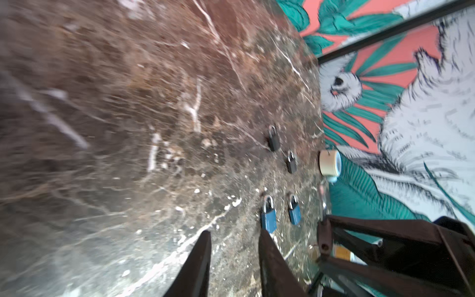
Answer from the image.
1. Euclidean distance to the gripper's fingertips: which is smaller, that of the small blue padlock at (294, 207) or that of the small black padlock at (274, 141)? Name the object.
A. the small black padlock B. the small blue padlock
A
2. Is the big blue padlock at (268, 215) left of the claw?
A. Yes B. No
B
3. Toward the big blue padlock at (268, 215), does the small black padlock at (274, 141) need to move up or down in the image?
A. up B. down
B
